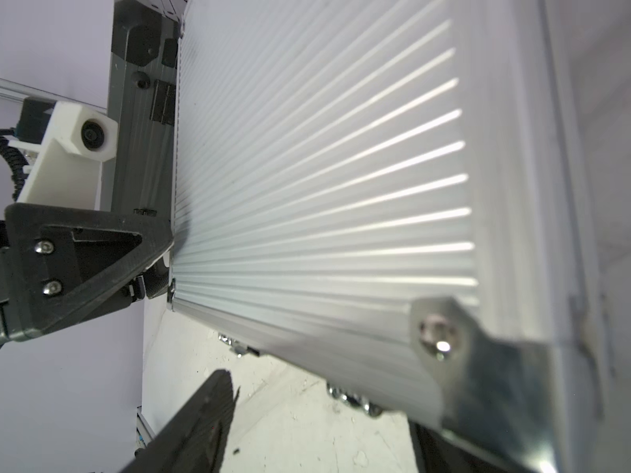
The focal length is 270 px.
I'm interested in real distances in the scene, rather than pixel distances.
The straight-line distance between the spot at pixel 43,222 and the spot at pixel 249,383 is seven inches.
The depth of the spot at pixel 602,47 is three inches.
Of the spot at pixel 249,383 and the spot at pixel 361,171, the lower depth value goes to the spot at pixel 361,171.
